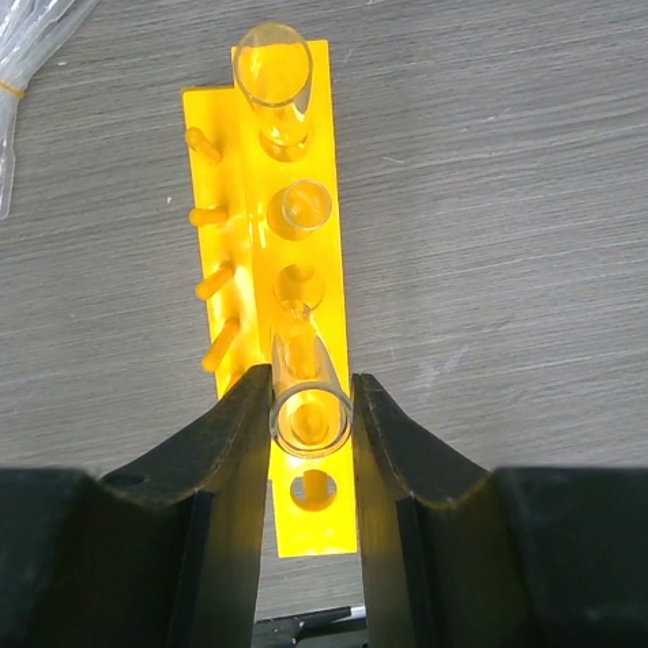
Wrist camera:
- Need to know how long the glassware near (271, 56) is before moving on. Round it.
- approximately 5 centimetres
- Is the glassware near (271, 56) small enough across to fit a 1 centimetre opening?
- no
